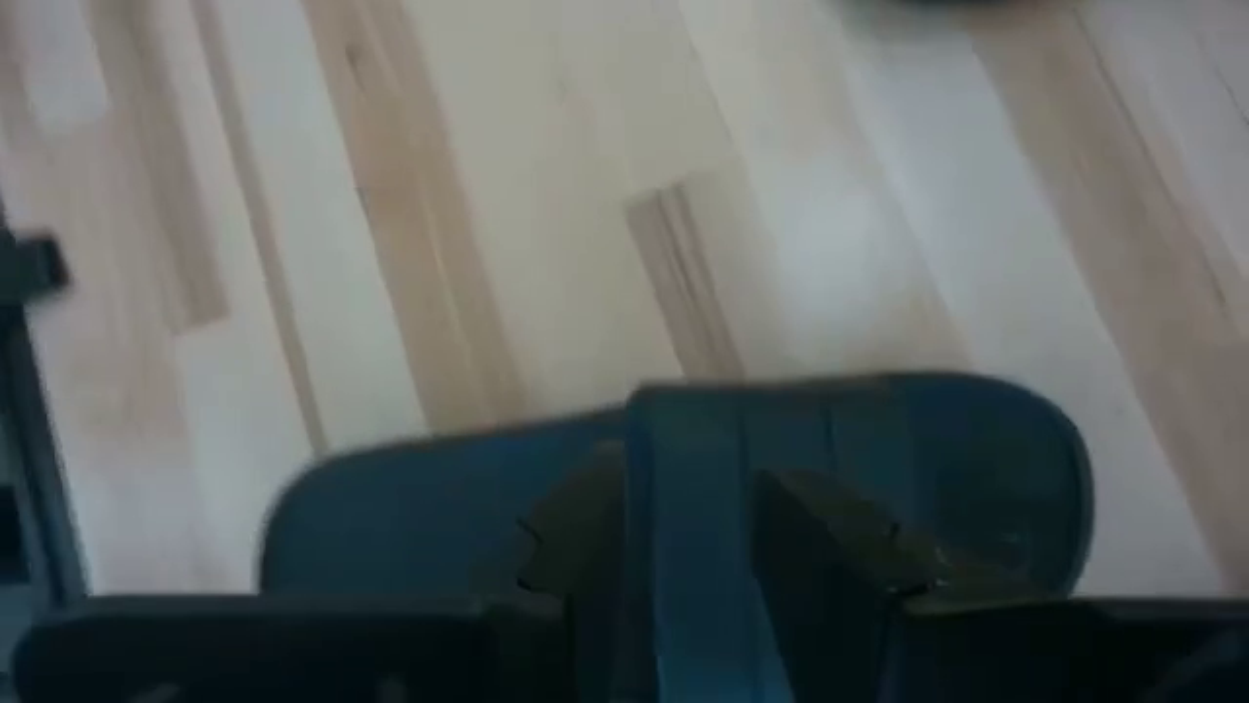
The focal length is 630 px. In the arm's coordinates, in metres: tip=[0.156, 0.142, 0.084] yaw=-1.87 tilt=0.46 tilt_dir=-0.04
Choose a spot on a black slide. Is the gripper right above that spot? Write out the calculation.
Black slide: at (682, 469)
Spot straight below the gripper: (694, 448)
Error right in the image ≈ -0.003 m
Error up in the image ≈ -0.005 m
Image right, in the arm's axes = (cos(yaw), sin(yaw)) = (cos(-1.87), sin(-1.87)) = (-0.295, -0.956)
Image up, in the arm's axes = (-sin(yaw), cos(yaw)) = (0.956, -0.295)
Move = error right × image right + error up × image up = -0.003 × (-0.295, -0.956) + (-0.005) × (0.956, -0.295) = (-0.004, 0.004) m
Goal = tip + move = (0.156, 0.142) + (-0.004, 0.004) = (0.152, 0.146) m
Distance to move = √((-0.004)² + 0.004²) = 0.006 m
Lined up (within 0.02 m)? 0.006 < 0.02, so yes
